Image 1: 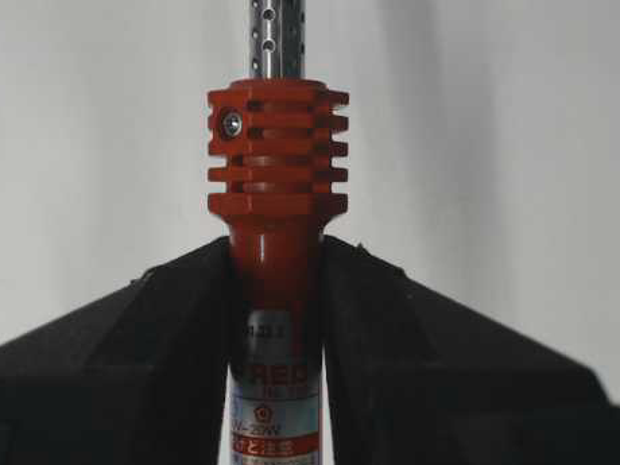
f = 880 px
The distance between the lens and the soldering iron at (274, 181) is 5.6 inches.
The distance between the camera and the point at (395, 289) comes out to 4.5 inches.
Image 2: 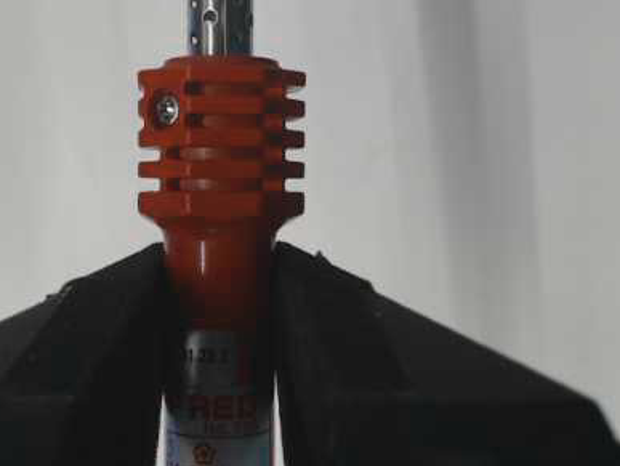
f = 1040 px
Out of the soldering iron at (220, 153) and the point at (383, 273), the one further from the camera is the point at (383, 273).
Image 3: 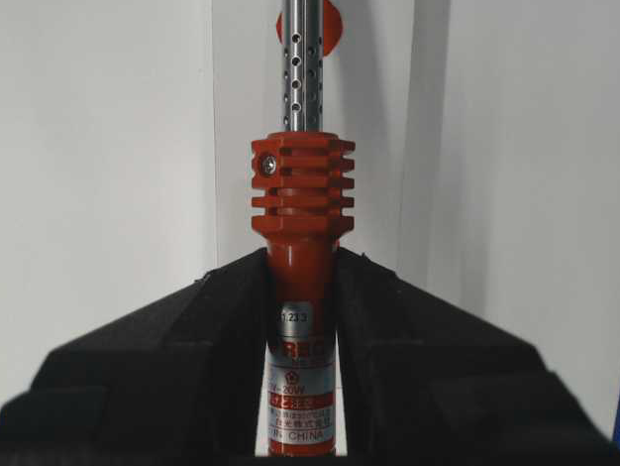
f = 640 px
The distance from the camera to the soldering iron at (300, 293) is 5.7 inches.
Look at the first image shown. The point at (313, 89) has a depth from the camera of 5.7 inches.
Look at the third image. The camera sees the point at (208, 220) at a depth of 8.2 inches.
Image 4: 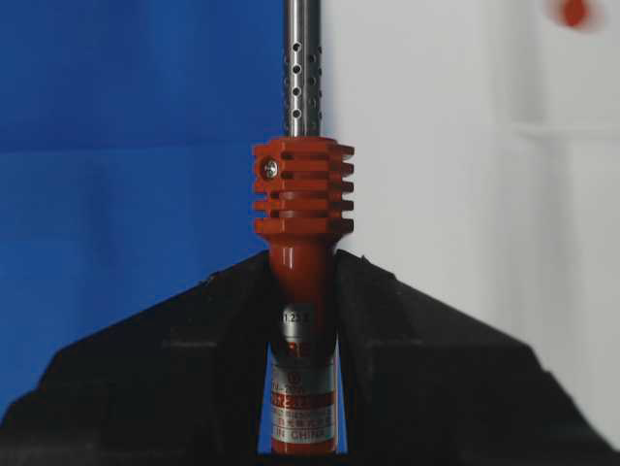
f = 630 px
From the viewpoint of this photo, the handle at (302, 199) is 5.7 inches away.
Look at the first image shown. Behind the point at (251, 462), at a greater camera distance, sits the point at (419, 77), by 2.6 inches.
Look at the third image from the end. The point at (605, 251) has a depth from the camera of 10.6 inches.
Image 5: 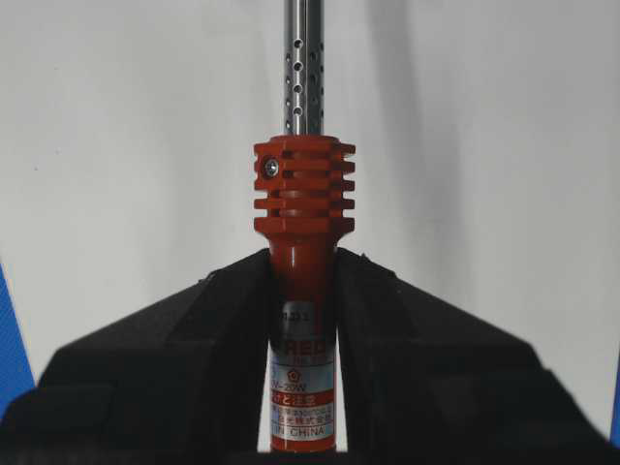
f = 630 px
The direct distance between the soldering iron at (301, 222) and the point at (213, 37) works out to 3.3 inches.
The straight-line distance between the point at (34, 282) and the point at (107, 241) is 1.2 inches.
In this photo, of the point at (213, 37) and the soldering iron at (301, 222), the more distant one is the point at (213, 37).
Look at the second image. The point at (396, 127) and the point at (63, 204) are 3.2 inches apart.
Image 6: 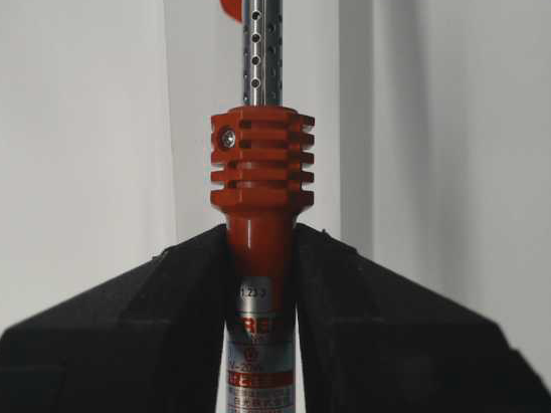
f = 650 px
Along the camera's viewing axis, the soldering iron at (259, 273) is 5.7 inches out.
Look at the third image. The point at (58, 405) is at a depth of 2.7 inches.
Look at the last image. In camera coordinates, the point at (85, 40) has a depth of 8.9 inches.
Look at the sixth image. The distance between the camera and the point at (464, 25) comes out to 8.9 inches.
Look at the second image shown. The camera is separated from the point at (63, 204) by 9.5 inches.
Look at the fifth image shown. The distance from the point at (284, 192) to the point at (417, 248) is 3.8 inches.
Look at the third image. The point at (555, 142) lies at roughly 8.0 inches from the camera.
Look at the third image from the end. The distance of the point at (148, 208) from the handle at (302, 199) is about 6.7 inches.
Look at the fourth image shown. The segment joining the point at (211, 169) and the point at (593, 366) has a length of 7.5 inches.
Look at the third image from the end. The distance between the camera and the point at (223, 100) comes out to 11.8 inches.
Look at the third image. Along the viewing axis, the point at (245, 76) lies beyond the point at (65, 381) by 4.4 inches.
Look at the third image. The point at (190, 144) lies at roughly 8.0 inches from the camera.
